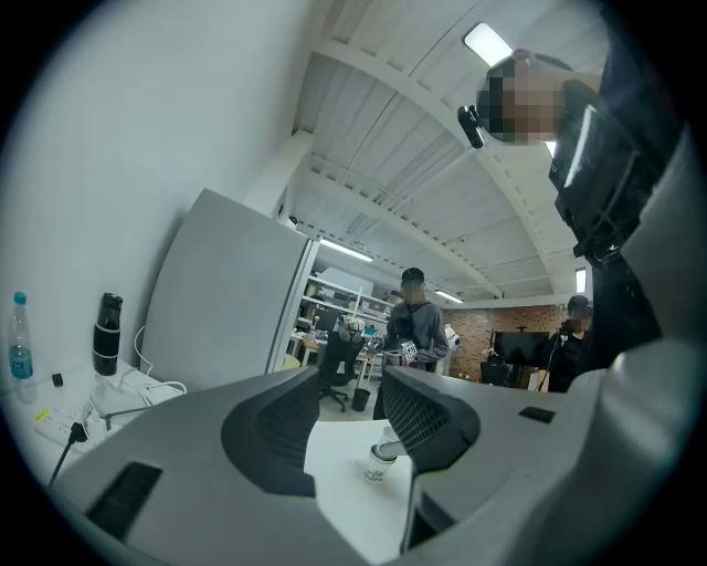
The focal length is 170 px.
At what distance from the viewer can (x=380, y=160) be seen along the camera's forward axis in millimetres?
1661

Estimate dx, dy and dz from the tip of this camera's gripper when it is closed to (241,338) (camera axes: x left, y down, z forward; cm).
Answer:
(42.8, 15.5, 43.2)

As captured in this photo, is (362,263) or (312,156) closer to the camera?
(312,156)

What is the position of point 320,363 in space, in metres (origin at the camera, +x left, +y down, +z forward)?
(0.426, 1.052, 2.056)

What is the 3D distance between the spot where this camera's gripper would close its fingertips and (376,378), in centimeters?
417.4

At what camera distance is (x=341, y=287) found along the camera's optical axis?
3.60 m

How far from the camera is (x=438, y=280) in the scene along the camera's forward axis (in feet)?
14.87

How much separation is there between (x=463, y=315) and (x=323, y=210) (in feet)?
16.50

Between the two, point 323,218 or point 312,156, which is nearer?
point 312,156

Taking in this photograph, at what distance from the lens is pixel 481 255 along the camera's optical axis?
2.78m

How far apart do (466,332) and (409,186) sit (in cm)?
463.2

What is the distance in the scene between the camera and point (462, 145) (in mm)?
1169

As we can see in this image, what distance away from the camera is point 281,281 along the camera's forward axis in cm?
64.3

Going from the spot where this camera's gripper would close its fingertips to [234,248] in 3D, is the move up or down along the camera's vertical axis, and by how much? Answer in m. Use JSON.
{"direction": "up", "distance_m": 0.188}

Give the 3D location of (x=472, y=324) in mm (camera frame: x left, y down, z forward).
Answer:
(-3601, 1242, 4355)

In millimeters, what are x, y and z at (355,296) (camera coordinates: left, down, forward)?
(-45, 317, 3943)

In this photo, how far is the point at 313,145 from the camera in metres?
1.56

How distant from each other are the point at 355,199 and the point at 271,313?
2.12 m

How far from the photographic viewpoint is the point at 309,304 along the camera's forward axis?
11.548 feet

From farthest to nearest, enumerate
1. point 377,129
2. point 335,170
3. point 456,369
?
1. point 456,369
2. point 335,170
3. point 377,129

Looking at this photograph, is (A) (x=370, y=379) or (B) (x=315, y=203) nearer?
(B) (x=315, y=203)

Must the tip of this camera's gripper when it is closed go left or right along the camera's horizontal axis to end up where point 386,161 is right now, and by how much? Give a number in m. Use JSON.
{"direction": "right", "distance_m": 0.369}

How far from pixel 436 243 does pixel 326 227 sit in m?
2.23

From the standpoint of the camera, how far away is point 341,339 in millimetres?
2050

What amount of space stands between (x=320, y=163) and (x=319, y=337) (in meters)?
2.64

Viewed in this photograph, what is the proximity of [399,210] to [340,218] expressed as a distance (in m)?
1.12

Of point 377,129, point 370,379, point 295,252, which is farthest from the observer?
point 370,379
